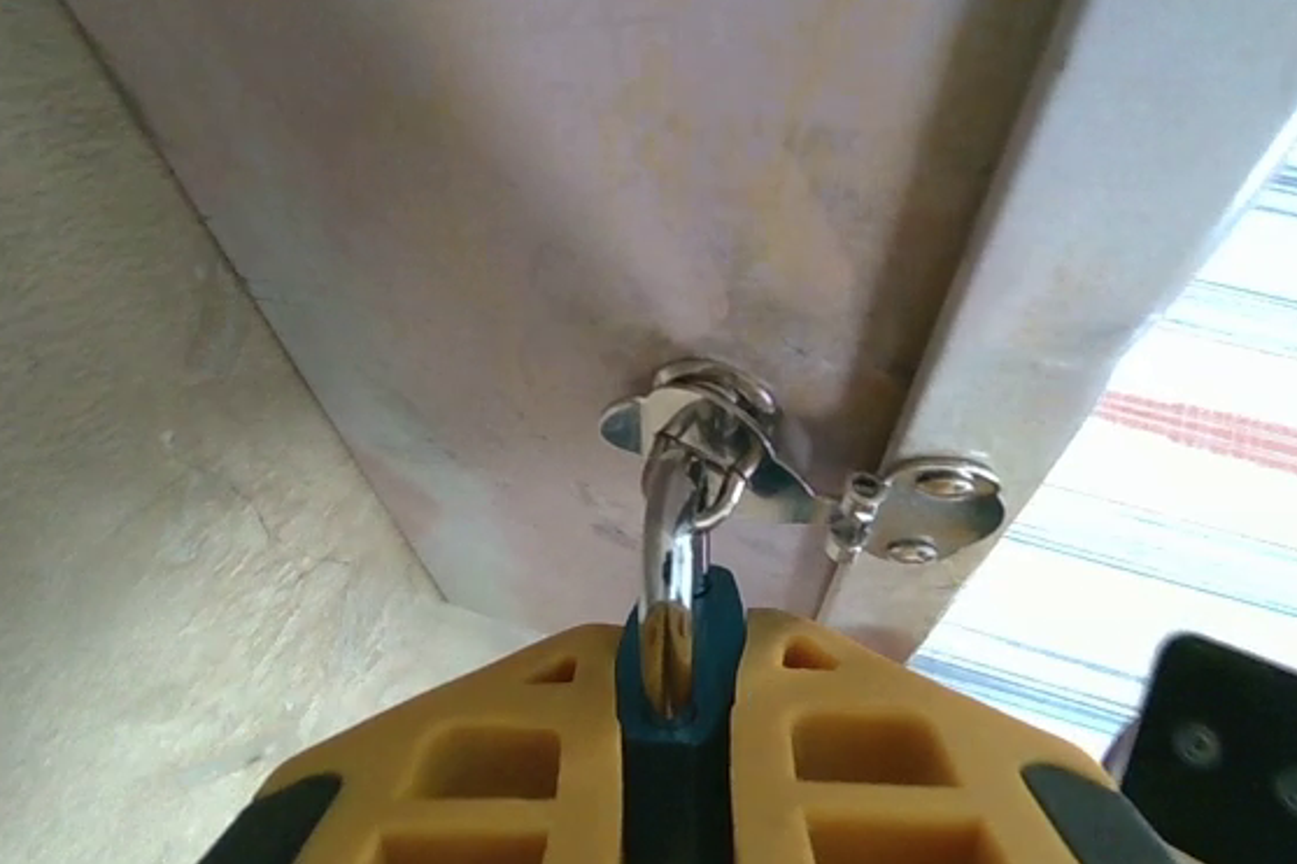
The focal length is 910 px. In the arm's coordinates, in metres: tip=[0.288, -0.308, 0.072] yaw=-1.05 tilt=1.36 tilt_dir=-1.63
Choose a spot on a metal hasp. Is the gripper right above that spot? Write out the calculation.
Metal hasp: at (716, 420)
Going straight down, the gripper lands at: (191, 526)
Error right in the image ≈ 0.017 m
Error up in the image ≈ 0.022 m
Image right, in the arm's axes = (cos(yaw), sin(yaw)) = (cos(-1.05), sin(-1.05)) = (0.498, -0.867)
Image up, in the arm's axes = (-sin(yaw), cos(yaw)) = (0.867, 0.498)
Move = error right * image right + error up * image up = 0.017 * (0.498, -0.867) + 0.022 * (0.867, 0.498) = (0.028, -0.004) m
Target = tip + move = (0.288, -0.308) + (0.028, -0.004) = (0.316, -0.312) m
Length of the move = sqrt(0.028^2 + (-0.004)^2) = 0.028 m
Lined up (within 0.02 m)? 0.028 >= 0.02, so no
